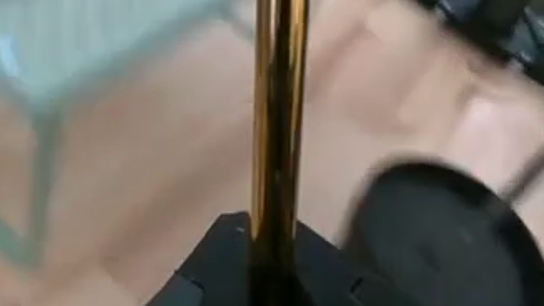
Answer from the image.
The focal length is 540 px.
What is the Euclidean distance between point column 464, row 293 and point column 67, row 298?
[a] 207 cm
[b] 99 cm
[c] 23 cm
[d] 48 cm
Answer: [c]
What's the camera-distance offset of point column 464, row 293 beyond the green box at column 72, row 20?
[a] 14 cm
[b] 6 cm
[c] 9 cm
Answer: [c]
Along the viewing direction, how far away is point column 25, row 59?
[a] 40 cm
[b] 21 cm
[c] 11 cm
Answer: [b]
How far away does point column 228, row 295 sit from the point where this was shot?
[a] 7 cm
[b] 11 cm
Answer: [a]
